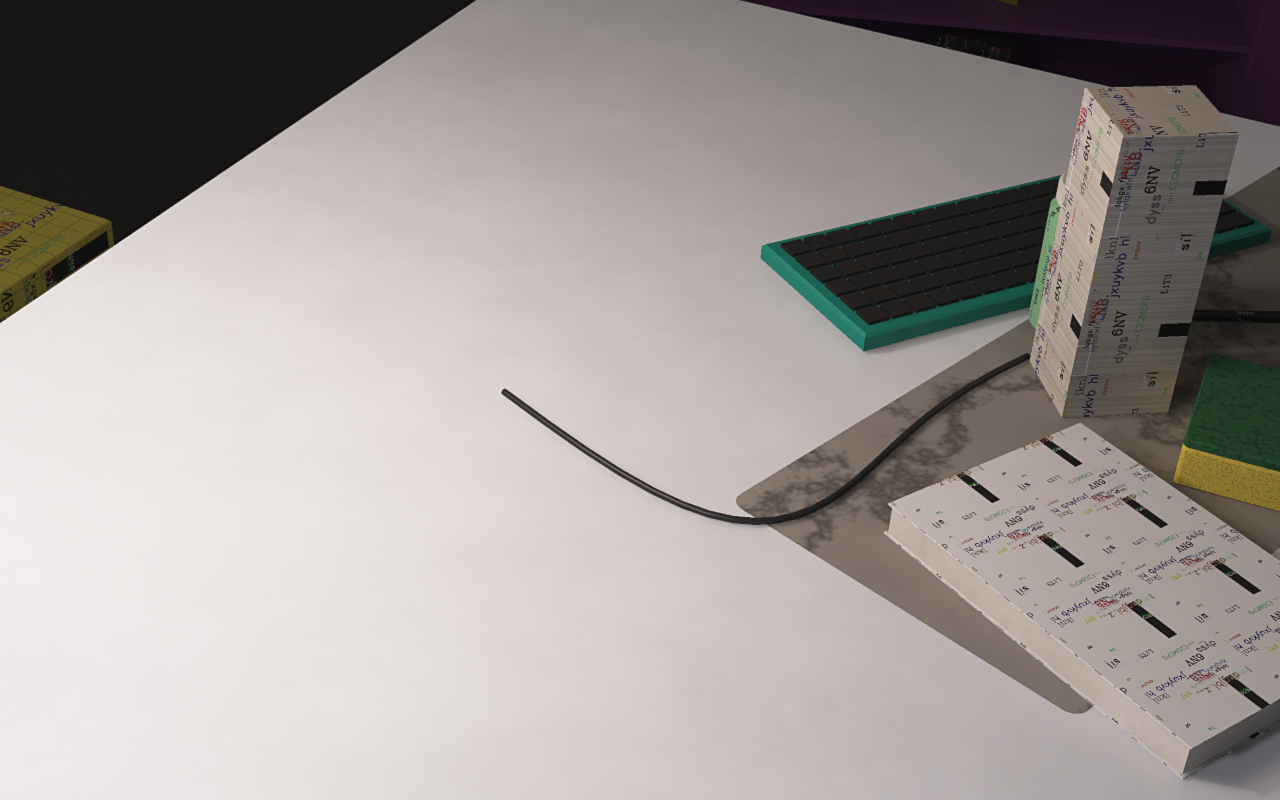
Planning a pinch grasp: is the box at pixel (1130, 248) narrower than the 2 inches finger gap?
no

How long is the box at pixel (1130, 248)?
8.2 inches

